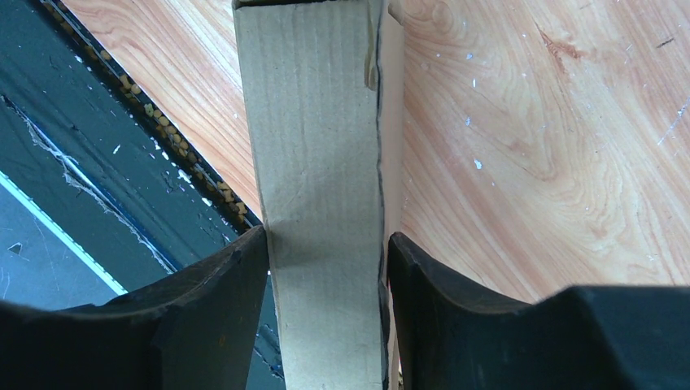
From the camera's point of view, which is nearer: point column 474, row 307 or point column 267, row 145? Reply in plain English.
Between point column 474, row 307 and point column 267, row 145, the lens is nearest to point column 474, row 307.

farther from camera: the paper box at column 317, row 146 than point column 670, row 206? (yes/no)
no

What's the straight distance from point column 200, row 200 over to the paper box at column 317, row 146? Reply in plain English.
Point column 200, row 200 and the paper box at column 317, row 146 are 15.9 cm apart.

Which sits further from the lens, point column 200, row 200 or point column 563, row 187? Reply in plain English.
Given point column 563, row 187 and point column 200, row 200, the farther one from the lens is point column 200, row 200.

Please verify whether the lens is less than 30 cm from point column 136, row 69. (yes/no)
yes

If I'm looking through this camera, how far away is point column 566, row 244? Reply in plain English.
From the look of it, point column 566, row 244 is 21.5 cm from the camera.

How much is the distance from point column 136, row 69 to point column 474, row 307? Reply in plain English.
Point column 474, row 307 lies at a distance from point column 136, row 69 of about 23.8 cm.

